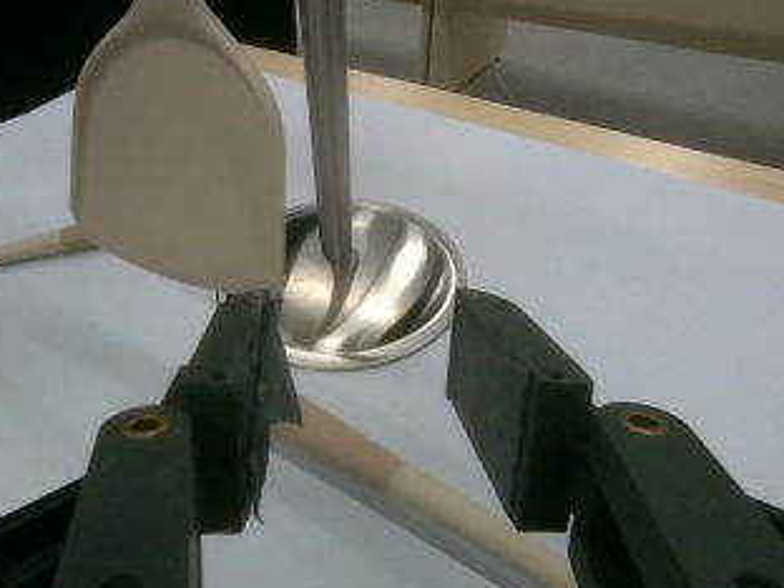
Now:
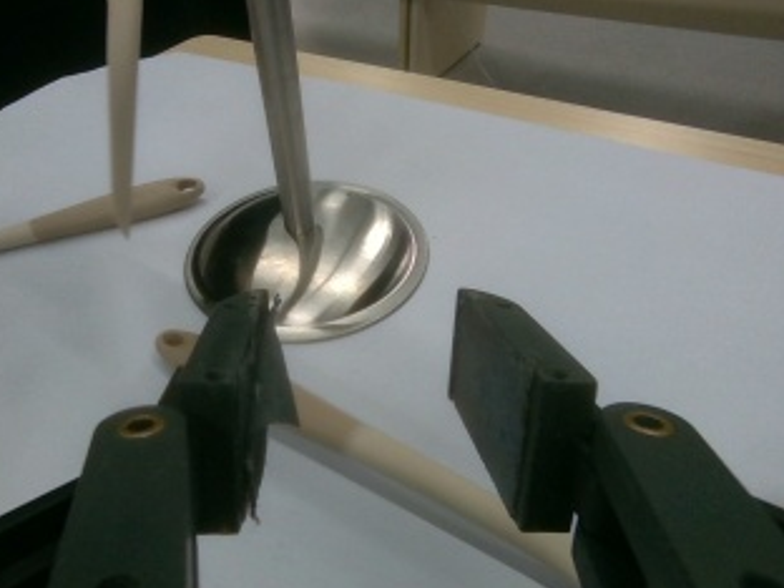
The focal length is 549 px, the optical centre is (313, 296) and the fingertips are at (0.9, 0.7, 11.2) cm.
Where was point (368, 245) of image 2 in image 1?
[400, 268]
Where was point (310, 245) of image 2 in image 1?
[345, 268]
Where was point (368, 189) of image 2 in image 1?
[399, 210]
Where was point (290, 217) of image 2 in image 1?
[328, 238]
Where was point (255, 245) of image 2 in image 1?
[287, 265]
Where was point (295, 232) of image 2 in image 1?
[332, 255]
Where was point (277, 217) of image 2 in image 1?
[311, 237]
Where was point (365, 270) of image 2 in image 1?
[398, 296]
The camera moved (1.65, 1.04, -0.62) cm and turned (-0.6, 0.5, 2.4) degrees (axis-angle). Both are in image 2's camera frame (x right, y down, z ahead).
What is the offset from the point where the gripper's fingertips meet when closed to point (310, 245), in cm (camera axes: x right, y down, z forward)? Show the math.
Match in image 1: (345, 268)
Lens distortion: small
Corrected for the turn = (345, 268) rotated by (0.6, -0.5, -2.4) degrees = (339, 261)
Disparity in x = 339 - 310 = 29 px
Pixels from centre = 339 - 313 = 26 px
Depth = (focal length * move right - pixels from centre * move ahead) / disparity = (549 * 1.65 - 26 * (-0.62)) / 29 = (905.85 - (-16.12)) / 29 = 921.97 / 29 = 31.8 cm
Right of the camera = (x - centre x) * depth / focal length = (310 - 313) * 31.8 / 549 = -0.2 cm
Down from the camera = (y - centre y) * depth / focal length = (245 - 296) * 31.8 / 549 = -3.0 cm
Offset = (right, down, depth) - fingertips = (-0.2, -3.0, 31.8) - (0.9, 0.7, 11.2) = (-1.1, -3.7, 20.6) cm
Is that point where the fingertips would close? no
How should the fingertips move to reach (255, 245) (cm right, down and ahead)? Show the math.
Match in image 1: (287, 265)
Lens distortion: small
Corrected for the turn = (287, 265) rotated by (0.6, -0.5, -2.4) degrees = (281, 260)
Disparity in x = 281 - 255 = 26 px
Pixels from centre = 281 - 313 = -32 px
Depth = (focal length * move right - pixels from centre * move ahead) / disparity = (549 * 1.65 - (-32) * (-0.62)) / 26 = (905.85 - 19.84) / 26 = 886.01 / 26 = 34.1 cm
Right of the camera = (x - centre x) * depth / focal length = (255 - 313) * 34.1 / 549 = -3.6 cm
Down from the camera = (y - centre y) * depth / focal length = (245 - 296) * 34.1 / 549 = -3.2 cm
Offset = (right, down, depth) - fingertips = (-3.6, -3.2, 34.1) - (0.9, 0.7, 11.2) = (-4.5, -3.9, 22.9) cm
Is that point where the fingertips would close? no
